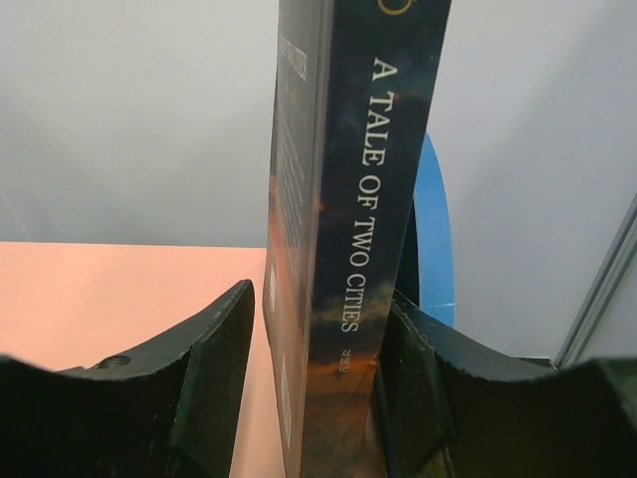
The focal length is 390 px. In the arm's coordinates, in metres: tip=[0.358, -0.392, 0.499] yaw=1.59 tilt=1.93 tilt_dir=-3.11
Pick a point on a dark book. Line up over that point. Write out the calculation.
Dark book: pixel (356, 65)
Where the gripper would land: (307, 433)
Error right in the image ≈ 0.004 m
Error up in the image ≈ -0.042 m, ignoring height (the point only appears above the landing spot because of the viewpoint)
Image right, in the arm's axes = (cos(yaw), sin(yaw)) = (cos(1.59), sin(1.59)) = (-0.019, 1.000)
Image up, in the arm's axes = (-sin(yaw), cos(yaw)) = (-1.000, -0.019)
Move = error right × image right + error up × image up = 0.004 × (-0.019, 1.000) + (-0.042) × (-1.000, -0.019) = (0.042, 0.005) m
Goal = tip + move = (0.358, -0.392) + (0.042, 0.005) = (0.400, -0.387) m
Distance to move = √(0.042² + 0.005²) = 0.042 m
Lined up before moving (within 0.02 m)? 0.042 ≥ 0.02, so no
